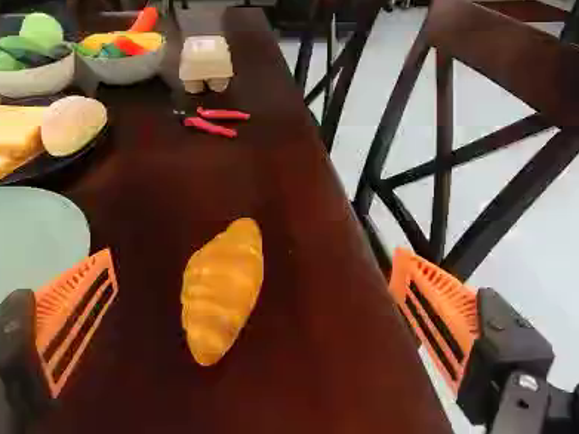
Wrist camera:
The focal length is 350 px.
The photo places the carton at a depth of 598 millimeters.
Measured across, the croissant comes to 63 millimeters.
The real-world length of the croissant comes to approximately 106 millimeters.
Of the croissant and the bread plate, the lower depth value goes to the croissant.
